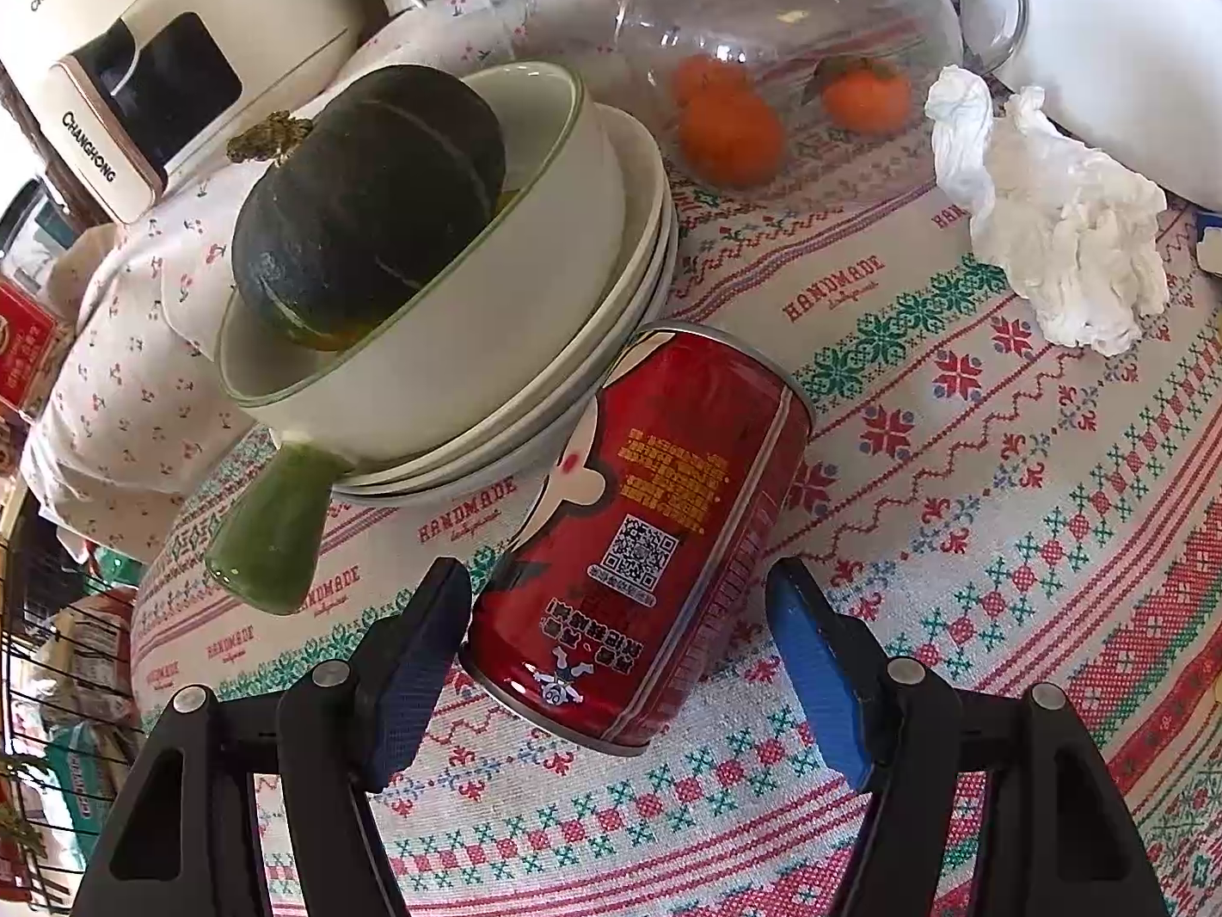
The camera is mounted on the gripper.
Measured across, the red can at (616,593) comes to 1.7 inches.
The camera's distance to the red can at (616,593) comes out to 3.4 inches.
